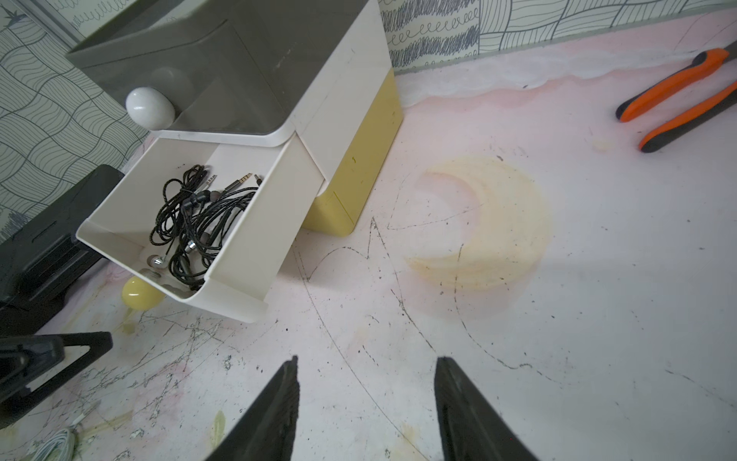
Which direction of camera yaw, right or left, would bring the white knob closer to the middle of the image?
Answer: left
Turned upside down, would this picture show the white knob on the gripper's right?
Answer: yes
